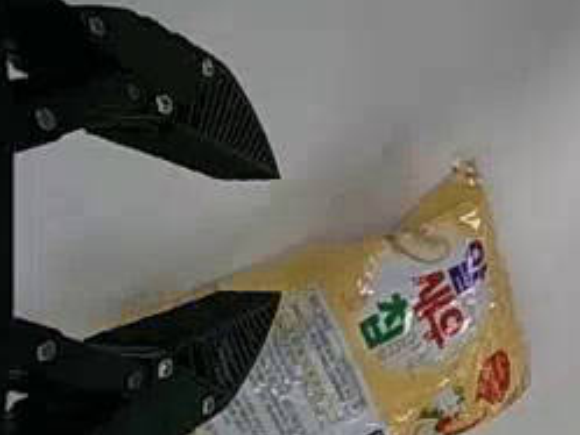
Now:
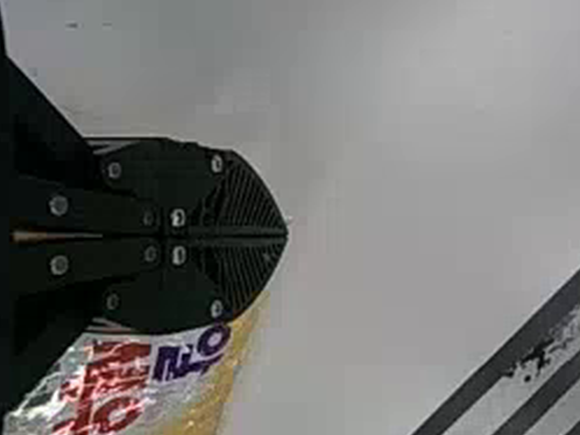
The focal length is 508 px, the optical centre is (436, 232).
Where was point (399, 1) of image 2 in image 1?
[535, 219]
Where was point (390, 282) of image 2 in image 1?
[536, 407]
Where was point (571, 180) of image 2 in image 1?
out of view
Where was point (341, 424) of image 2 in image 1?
out of view
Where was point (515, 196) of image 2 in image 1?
out of view
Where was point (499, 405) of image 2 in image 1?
out of view
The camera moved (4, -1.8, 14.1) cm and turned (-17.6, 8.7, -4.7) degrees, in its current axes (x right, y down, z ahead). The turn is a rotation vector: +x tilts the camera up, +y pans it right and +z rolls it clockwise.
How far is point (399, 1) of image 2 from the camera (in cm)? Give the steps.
Same point in image 1: (535, 219)
Lens distortion: small
Without the rotation = (535, 219) rotated by (17.6, -8.7, 4.7) degrees = (467, 64)
Disparity in x = 467 − 399 = 68 px
Pixels from centre = 467 − 436 = 31 px
Depth = (focal length × move right − pixels from centre × move ahead) ÷ disparity = (508 × 4 − 31 × 14.1) ÷ 68 = (2032 − 437.1) ÷ 68 = 1594.9 ÷ 68 = 23.5 cm
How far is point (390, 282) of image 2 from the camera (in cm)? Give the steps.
Same point in image 1: (536, 407)
Lens distortion: small
Without the rotation = (536, 407) rotated by (17.6, -8.7, 4.7) degrees = (446, 247)
Disparity in x = 446 − 390 = 56 px
Pixels from centre = 446 − 436 = 10 px
Depth = (focal length × move right − pixels from centre × move ahead) ÷ disparity = (508 × 4 − 10 × 14.1) ÷ 56 = (2032 − 141) ÷ 56 = 1891 ÷ 56 = 33.8 cm
